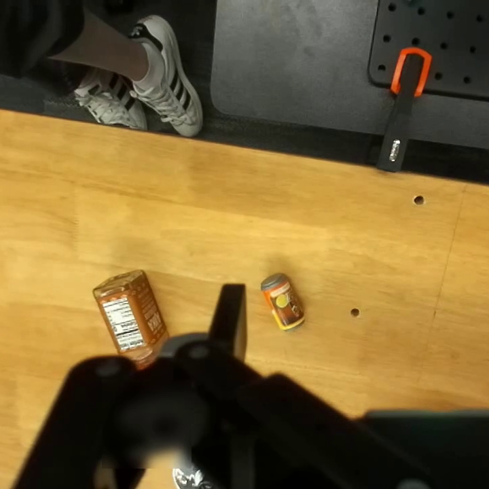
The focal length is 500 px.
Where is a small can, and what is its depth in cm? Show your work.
Position in the image: (284, 303)
Opposite edges: (270, 275), (296, 326)
Apparent size = sqrt((296 - 270)^2 + (326 - 275)^2) = 57 px
Real size ≈ 5.8 cm
Depth = focal length * real size / apparent size = 500 * 5.8 / 57 = 50.9 cm
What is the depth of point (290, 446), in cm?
8.0
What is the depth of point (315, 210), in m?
0.497
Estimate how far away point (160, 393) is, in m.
0.108
